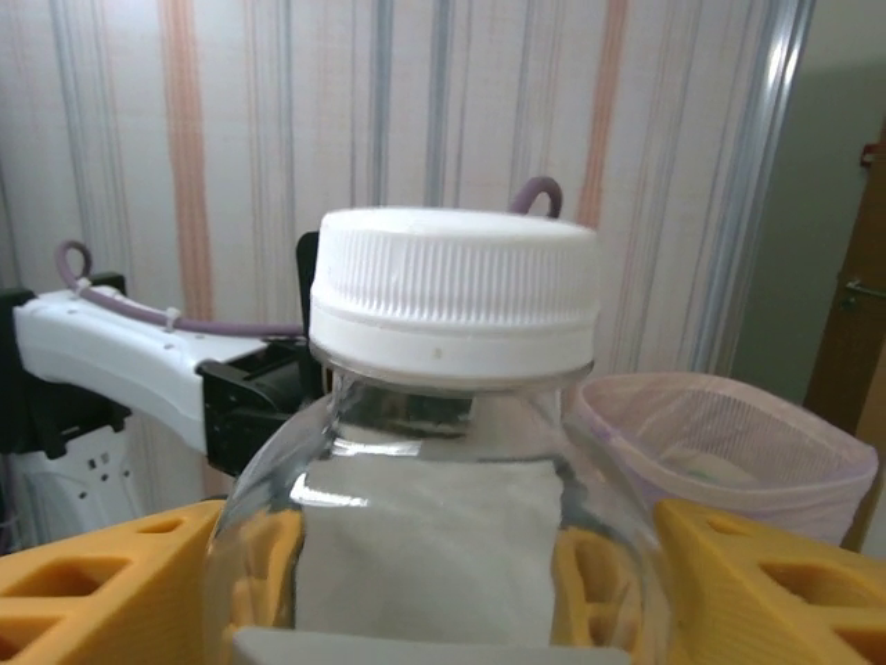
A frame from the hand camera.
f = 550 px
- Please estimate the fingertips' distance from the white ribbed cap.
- ~41mm.
